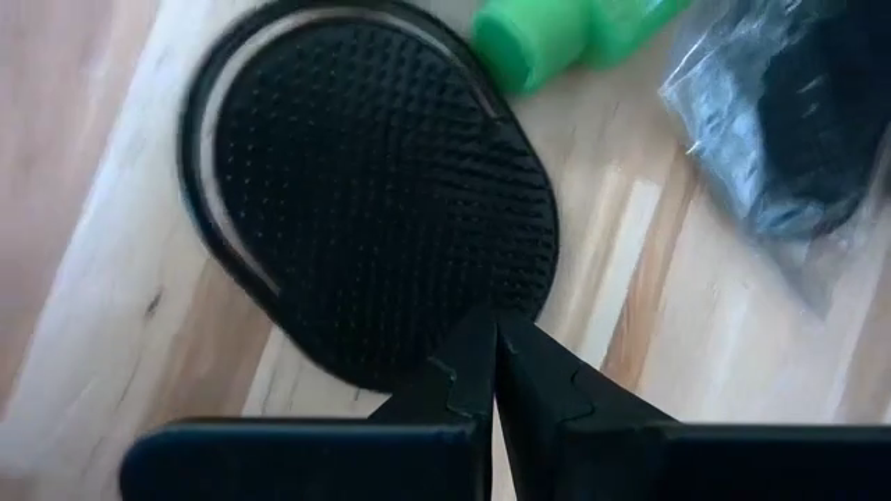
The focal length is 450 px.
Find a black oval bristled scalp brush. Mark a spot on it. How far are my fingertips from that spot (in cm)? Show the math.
Where the fingertips would meet: pixel (490, 333), depth ≈ 11.0 cm
Black oval bristled scalp brush: pixel (366, 187), depth ≈ 10.5 cm
Forward = object depth - fingertip depth = 10.5 - 11.0 = -0.5 cm
Right of the fingertips ≈ -2.9 cm
Down from the fingertips ≈ -3.5 cm
Distance = √(forward² + right² + down²) = √((-0.5)² + (-2.9)² + (-3.5)²) = 4.6 cm
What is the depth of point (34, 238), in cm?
9.6
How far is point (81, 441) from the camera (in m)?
0.101
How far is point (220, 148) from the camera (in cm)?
9.8
